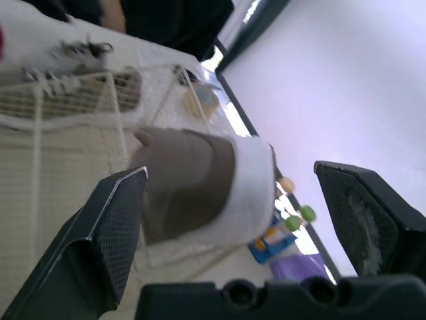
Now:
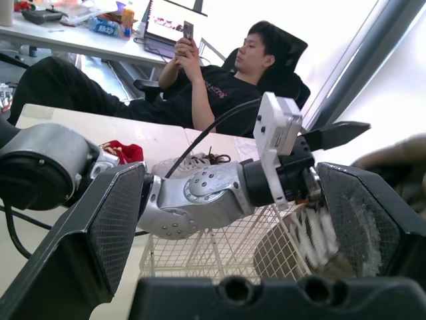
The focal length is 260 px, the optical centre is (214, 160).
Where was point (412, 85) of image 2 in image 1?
[323, 12]
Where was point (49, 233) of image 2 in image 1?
on the gripper
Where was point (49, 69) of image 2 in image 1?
out of view
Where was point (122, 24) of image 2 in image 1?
out of view
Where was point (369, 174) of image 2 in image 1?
on the gripper
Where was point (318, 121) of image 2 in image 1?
[239, 40]
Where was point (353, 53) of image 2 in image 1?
out of view
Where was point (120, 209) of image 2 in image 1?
on the gripper
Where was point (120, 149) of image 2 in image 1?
out of view
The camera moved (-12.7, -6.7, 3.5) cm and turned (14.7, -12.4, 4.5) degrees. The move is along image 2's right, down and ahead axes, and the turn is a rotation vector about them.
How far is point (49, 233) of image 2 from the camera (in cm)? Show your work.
Same point in image 1: it moves with the camera, so can't triangulate
Estimated depth ≈ 6.1 cm
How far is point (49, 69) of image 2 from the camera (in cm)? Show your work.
Same point in image 1: out of view, so can't triangulate
Estimated depth ≈ 87.5 cm
